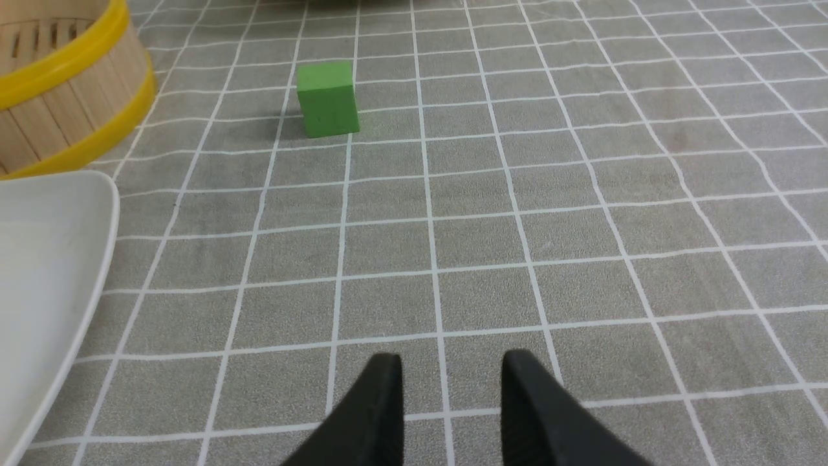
grip width for the small green cube:
3.3 centimeters
the small green cube distance from lens:
35.3 centimeters
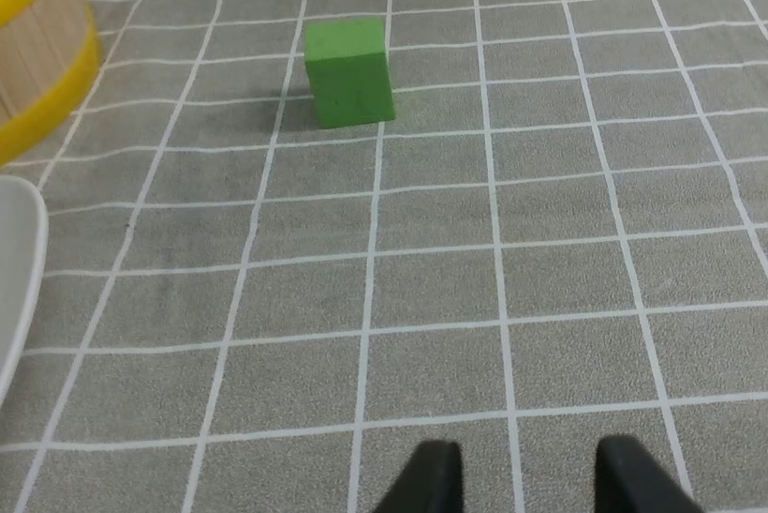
grip width for the cube:
3.3 centimeters
the cube distance from lens:
35.2 centimeters
